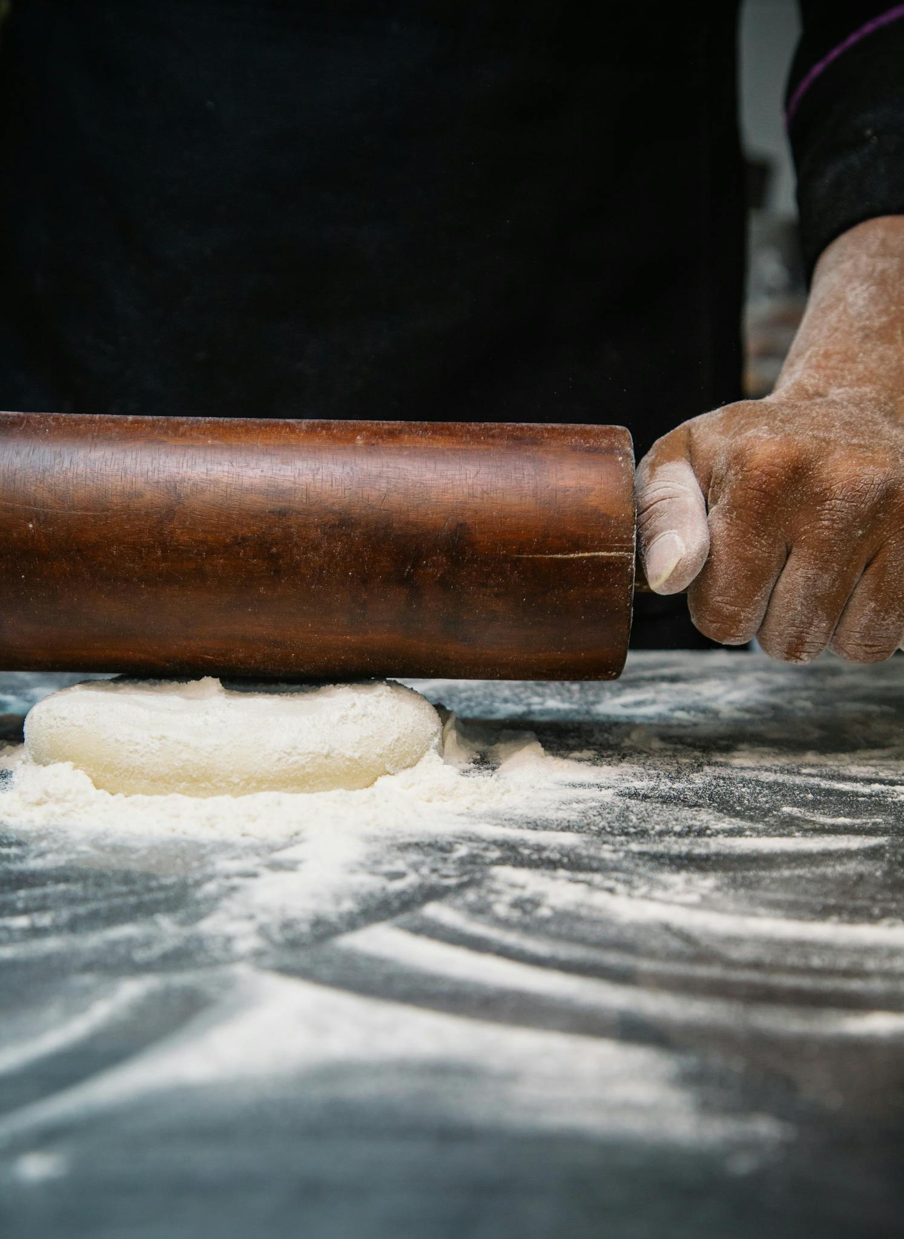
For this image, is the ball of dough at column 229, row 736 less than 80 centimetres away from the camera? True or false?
True.
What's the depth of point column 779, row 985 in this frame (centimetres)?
The depth is 37.4 centimetres.
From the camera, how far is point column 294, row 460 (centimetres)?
The camera is 52.0 centimetres from point column 294, row 460.
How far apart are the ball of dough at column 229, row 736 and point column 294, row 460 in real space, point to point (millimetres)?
106 millimetres or so.
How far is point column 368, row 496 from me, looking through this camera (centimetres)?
That's 51.6 centimetres.
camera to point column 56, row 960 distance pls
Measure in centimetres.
About 38.3 centimetres.
